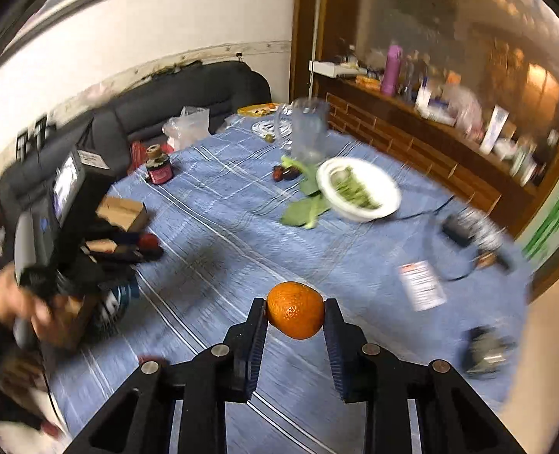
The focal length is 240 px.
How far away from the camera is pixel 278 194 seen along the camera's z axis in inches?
18.09

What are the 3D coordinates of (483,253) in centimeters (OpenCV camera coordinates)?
(40.1, 4.4, 33.9)

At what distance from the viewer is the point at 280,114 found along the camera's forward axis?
47.7 centimetres

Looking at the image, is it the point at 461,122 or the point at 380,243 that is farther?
the point at 461,122

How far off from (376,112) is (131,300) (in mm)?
1037

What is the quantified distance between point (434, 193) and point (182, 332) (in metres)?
0.576

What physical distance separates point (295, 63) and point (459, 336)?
158.5 centimetres

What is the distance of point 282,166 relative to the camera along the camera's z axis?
0.500 m

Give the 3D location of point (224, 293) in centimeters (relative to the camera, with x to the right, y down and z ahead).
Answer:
(-7.8, 9.2, 31.6)

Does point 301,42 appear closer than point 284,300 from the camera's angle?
No

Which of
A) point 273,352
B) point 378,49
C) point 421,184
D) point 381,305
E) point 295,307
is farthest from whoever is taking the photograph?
point 378,49

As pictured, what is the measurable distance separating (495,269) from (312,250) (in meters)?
0.388

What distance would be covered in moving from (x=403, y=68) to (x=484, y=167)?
21.35 inches

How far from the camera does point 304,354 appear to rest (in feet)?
0.852

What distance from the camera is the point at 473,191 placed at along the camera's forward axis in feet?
2.064

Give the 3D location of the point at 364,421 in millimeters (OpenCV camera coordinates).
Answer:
(96, 224, 194)

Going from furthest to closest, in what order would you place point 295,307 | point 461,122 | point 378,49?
point 378,49 → point 461,122 → point 295,307

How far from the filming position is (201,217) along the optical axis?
41.5 centimetres

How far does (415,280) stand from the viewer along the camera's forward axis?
0.327 meters

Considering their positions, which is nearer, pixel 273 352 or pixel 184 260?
pixel 273 352

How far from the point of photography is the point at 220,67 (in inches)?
44.30

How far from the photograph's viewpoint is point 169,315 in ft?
0.949

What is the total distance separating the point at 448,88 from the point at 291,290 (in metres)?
1.004
